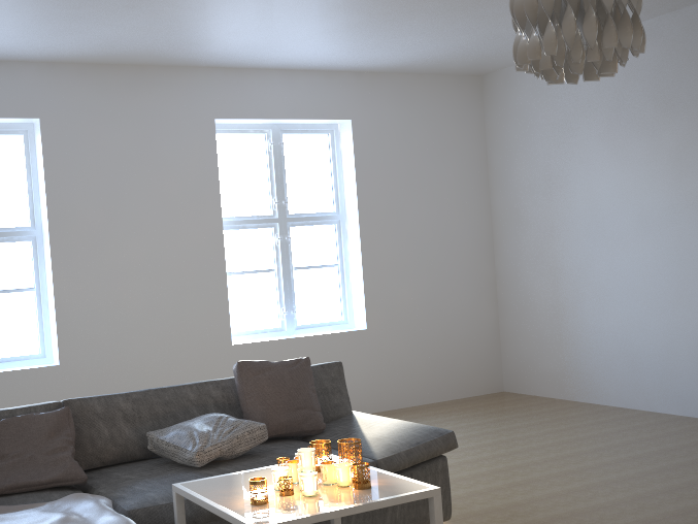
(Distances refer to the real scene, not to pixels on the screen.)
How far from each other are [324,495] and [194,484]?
0.54 metres

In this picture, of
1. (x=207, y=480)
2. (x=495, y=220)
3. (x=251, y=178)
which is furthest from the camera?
(x=495, y=220)

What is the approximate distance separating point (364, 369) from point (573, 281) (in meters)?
1.80

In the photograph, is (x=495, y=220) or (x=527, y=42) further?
(x=495, y=220)

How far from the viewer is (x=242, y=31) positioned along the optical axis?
5.90 metres

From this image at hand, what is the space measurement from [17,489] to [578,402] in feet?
16.2

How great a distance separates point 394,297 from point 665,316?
2107 mm

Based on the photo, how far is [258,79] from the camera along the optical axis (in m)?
7.07

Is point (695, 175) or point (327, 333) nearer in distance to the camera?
point (695, 175)

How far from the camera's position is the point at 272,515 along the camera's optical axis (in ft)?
9.15

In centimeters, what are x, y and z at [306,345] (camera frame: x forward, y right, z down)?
(720, -33, 66)

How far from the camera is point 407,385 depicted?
7.68 metres

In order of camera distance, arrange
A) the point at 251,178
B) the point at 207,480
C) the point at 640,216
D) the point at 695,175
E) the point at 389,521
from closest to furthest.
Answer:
the point at 207,480, the point at 389,521, the point at 695,175, the point at 640,216, the point at 251,178

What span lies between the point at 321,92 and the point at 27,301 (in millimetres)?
2815

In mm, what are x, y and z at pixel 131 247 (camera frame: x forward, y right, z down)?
(6497, -1566, -109)

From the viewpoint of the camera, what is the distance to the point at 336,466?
3.08m

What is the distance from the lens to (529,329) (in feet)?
25.8

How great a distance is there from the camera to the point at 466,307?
801 centimetres

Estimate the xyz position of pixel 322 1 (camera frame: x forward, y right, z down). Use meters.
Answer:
(5.40, -0.16, -1.52)

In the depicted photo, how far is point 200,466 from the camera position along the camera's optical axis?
3.74 m

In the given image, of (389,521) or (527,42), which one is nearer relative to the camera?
(527,42)

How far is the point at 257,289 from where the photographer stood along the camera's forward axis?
7276mm

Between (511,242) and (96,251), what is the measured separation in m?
3.57
